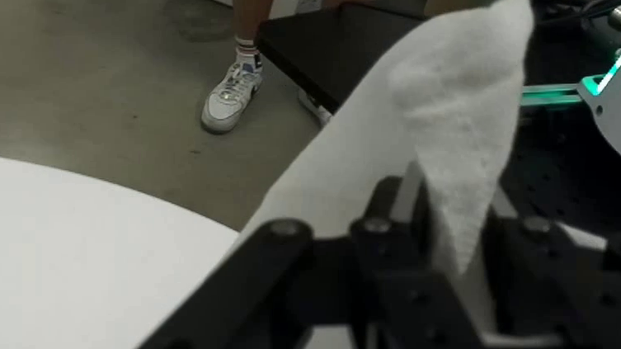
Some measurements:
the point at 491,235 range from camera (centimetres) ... 14.3
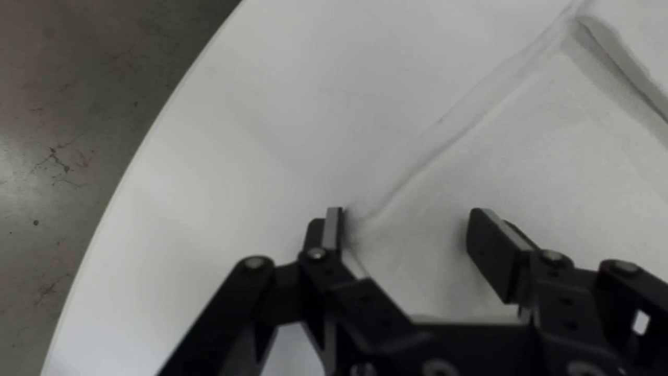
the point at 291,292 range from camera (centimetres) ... 11.3
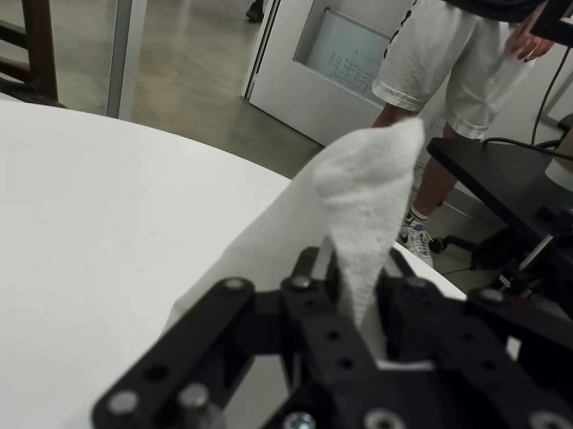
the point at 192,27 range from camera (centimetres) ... 335.9
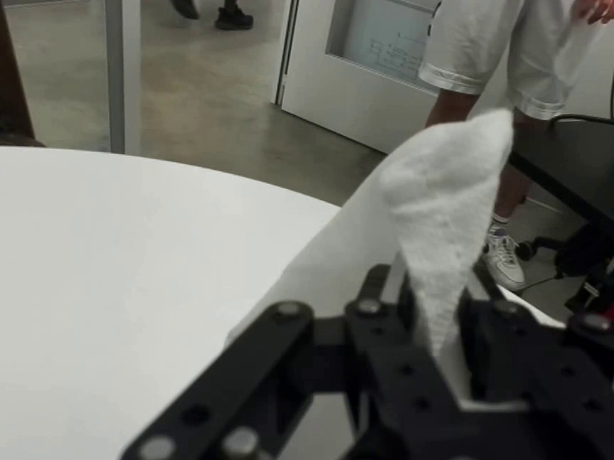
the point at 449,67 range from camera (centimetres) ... 143.7
